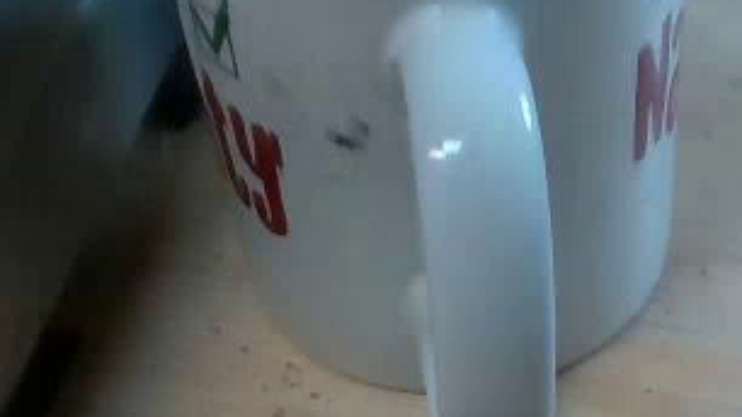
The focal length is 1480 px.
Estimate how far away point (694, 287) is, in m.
0.271
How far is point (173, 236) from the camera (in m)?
0.296
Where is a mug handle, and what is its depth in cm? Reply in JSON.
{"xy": [478, 153], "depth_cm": 18.6}
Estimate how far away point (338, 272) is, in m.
0.243
